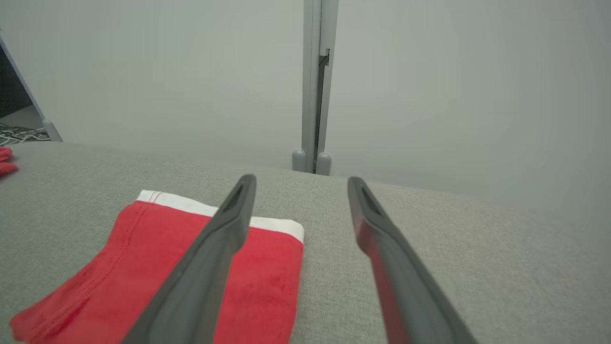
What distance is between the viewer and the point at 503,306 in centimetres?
19.3

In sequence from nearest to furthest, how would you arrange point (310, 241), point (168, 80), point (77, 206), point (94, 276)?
point (94, 276) → point (310, 241) → point (77, 206) → point (168, 80)

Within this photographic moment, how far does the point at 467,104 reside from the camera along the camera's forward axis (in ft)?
1.569

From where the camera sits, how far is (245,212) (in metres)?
0.086

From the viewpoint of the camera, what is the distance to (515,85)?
0.438 metres

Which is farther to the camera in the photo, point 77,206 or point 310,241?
point 77,206

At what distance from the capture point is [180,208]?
0.215 m

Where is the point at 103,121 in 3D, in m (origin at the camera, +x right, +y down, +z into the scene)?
(-0.653, -0.157, 0.740)

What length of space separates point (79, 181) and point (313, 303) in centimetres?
36.4

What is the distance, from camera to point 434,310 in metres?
0.054

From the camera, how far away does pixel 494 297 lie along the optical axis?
0.199 m

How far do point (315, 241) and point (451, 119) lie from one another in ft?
1.466

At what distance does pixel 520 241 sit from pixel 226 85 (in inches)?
24.47

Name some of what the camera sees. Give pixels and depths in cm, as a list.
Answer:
- garment [267, 267]: 18.2 cm

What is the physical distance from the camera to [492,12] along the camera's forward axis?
38.6 cm

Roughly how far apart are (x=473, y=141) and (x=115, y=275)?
0.646 meters

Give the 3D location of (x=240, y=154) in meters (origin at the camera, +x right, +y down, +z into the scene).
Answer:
(-0.187, -0.044, 0.690)

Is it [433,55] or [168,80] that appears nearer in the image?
[433,55]
